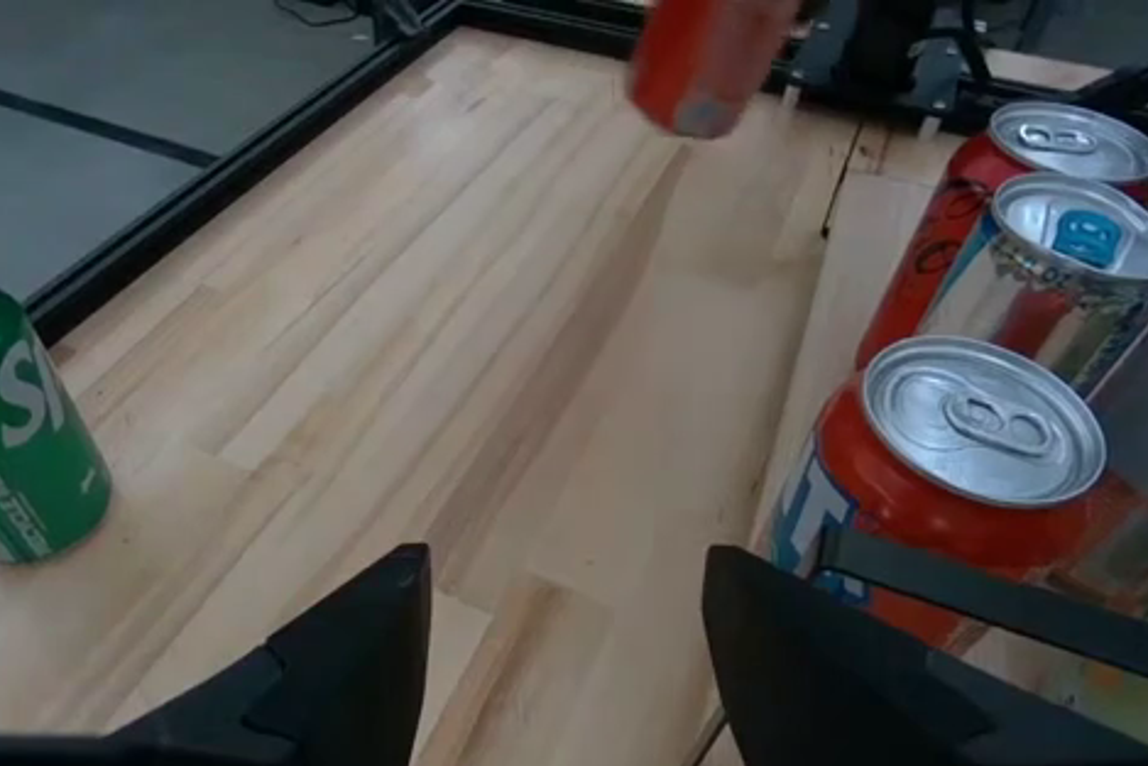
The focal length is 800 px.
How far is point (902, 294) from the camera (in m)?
0.321
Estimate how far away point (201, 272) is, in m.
0.484
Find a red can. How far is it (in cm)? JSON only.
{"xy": [955, 451], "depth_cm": 18.1}
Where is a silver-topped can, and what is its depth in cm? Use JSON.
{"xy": [1070, 267], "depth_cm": 21.0}
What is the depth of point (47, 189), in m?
2.005
